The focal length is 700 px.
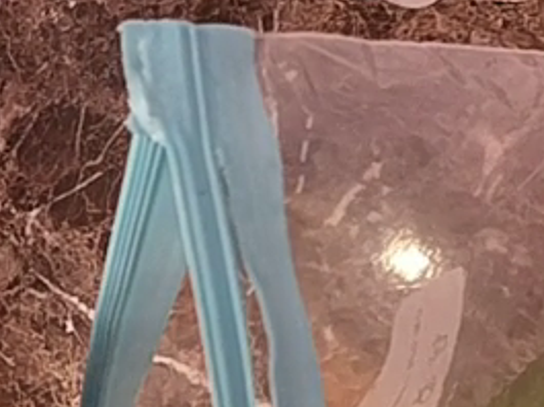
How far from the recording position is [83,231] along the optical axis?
41.1 cm

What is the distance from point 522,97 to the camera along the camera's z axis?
304 mm

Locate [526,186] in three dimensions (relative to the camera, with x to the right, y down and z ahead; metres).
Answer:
(0.110, -0.009, 0.293)

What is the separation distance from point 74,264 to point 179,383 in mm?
111

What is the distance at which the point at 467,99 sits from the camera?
1.038 ft

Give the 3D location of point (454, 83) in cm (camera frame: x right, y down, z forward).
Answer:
(8.6, -5.7, 32.1)

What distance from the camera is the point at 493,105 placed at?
0.310 meters

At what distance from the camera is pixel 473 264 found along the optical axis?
294 mm

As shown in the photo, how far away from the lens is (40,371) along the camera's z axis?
1.284 ft

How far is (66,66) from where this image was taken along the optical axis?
47.6 centimetres

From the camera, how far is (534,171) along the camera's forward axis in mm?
293

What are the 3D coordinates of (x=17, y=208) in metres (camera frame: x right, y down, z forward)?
(-0.171, 0.002, 0.452)

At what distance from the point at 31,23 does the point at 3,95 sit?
0.207 feet

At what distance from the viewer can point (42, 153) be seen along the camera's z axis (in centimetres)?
45.7
